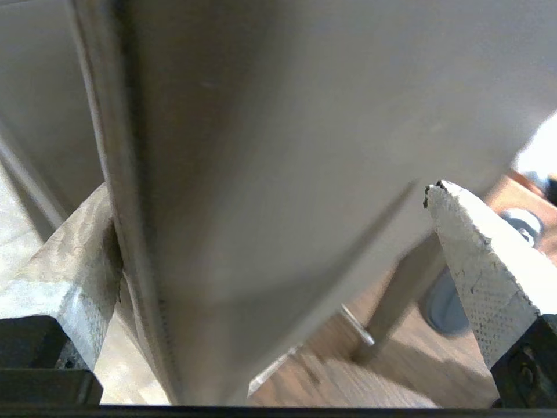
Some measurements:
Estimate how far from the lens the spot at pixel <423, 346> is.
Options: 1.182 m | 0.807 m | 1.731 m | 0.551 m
0.807 m

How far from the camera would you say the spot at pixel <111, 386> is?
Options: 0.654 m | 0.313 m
0.654 m

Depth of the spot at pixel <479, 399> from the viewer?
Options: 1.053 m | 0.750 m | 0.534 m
0.750 m

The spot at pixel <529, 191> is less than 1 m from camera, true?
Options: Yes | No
Yes

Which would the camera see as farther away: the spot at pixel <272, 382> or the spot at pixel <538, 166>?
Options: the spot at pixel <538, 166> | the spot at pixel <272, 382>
the spot at pixel <538, 166>

